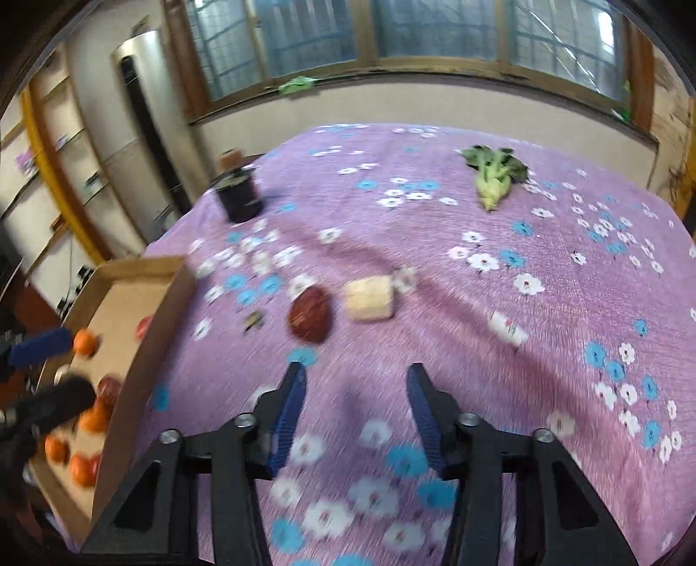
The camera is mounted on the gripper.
distance from camera to the shallow cardboard tray - 235 mm
the red date - width - 30 mm
far object the green leafy vegetable vs the red date - the green leafy vegetable
depth to the pale cut chunk - 173 mm
